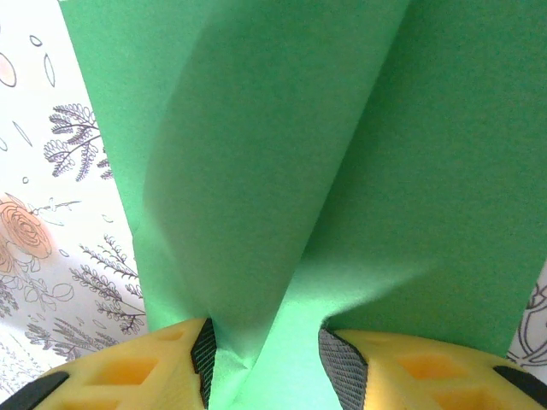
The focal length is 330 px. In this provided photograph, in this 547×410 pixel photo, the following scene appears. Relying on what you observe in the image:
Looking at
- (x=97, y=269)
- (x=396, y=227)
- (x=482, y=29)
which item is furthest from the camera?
(x=97, y=269)

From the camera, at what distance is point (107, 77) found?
0.077 m

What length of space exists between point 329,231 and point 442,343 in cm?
3.5

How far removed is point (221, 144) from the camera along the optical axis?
0.238 ft

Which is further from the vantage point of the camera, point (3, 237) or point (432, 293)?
point (3, 237)

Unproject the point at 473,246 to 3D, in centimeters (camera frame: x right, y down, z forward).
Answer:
(3.7, 0.8, 6.2)

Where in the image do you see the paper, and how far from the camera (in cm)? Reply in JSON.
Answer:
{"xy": [273, 171], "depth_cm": 7.1}

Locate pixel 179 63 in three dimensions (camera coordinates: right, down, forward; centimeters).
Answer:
(-2.0, -2.9, 6.8)

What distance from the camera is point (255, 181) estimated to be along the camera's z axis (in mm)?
73

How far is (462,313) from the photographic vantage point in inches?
2.73

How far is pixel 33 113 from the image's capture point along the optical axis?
0.308 feet

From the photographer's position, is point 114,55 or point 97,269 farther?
point 97,269

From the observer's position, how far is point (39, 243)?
0.422 ft

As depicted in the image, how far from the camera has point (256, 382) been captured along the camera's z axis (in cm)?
11.0

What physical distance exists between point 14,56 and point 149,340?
0.081 metres

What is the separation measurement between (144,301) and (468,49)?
0.114m

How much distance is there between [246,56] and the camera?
0.062m
